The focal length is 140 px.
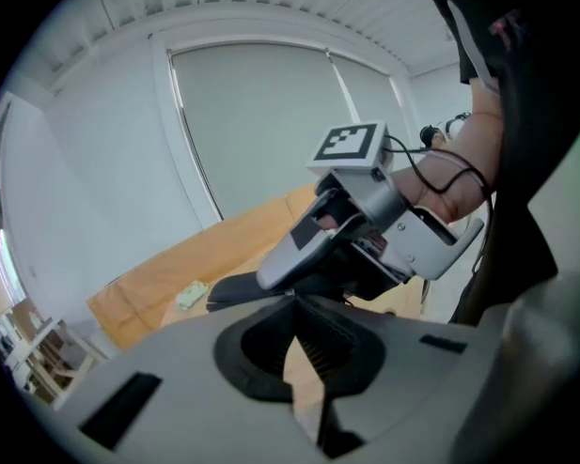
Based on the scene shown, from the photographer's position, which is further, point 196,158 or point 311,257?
point 196,158

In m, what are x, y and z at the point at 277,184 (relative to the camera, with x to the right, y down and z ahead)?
(-0.093, -0.359, 1.029)

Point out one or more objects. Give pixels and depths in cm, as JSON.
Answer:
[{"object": "case", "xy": [235, 291], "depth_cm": 13.7}]

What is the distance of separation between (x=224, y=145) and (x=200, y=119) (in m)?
0.27

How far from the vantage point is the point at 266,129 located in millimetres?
925

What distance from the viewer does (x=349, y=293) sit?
0.14 meters

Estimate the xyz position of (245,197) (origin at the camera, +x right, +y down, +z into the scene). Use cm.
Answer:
(-30.9, -23.8, 94.4)

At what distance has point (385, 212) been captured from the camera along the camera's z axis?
0.320 feet

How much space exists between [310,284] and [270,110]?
1.30 meters

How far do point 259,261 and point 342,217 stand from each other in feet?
2.24

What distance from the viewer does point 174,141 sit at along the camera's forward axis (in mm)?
575

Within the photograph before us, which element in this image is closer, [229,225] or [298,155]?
[229,225]

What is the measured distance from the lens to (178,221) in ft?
2.19

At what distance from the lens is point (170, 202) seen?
0.64m

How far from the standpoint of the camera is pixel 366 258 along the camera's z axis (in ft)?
0.45

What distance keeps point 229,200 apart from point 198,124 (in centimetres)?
59.6

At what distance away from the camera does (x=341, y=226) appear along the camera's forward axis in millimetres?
113
